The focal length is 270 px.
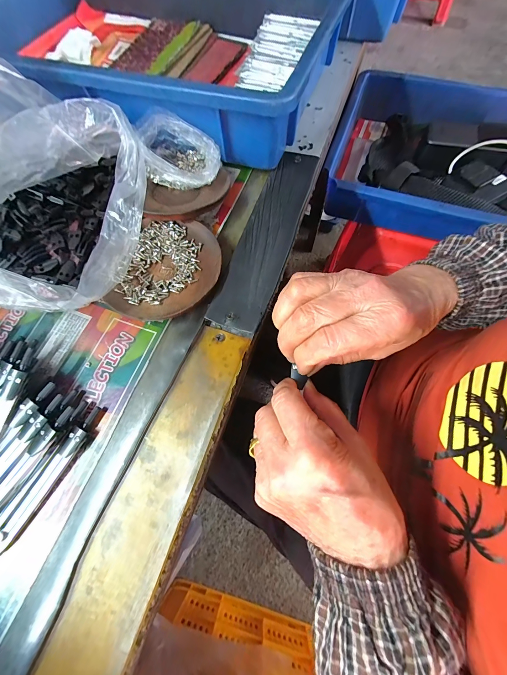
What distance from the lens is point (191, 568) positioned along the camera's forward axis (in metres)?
0.71

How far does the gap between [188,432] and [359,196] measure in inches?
15.37

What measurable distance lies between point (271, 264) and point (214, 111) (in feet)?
0.49

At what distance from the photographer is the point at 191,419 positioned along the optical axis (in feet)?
0.72

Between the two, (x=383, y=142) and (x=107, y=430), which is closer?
(x=107, y=430)

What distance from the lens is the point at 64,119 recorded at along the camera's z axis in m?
0.27

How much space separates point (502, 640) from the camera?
14.1 centimetres

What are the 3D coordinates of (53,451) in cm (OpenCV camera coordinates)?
(-15.3, 8.7, 20.9)

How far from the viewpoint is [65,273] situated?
26.6cm

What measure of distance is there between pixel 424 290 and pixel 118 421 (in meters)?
0.26

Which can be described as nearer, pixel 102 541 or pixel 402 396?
pixel 102 541

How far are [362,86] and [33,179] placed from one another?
0.52 m

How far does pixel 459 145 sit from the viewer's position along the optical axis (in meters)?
0.44

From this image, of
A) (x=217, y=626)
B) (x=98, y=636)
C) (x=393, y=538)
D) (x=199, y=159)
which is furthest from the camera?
(x=217, y=626)

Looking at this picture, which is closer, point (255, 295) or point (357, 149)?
point (255, 295)

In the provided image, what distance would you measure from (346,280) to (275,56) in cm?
38.8

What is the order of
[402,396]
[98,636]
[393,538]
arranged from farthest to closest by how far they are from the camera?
[402,396] > [98,636] > [393,538]

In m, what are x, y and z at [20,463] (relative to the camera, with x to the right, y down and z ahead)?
(-0.172, 0.093, 0.201)

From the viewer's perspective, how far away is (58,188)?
29.4cm

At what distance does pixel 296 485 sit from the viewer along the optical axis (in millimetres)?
141

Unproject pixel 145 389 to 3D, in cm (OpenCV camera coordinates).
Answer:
(-9.0, 4.4, 22.9)

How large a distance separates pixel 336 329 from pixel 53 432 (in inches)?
8.54

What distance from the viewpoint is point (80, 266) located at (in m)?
0.27
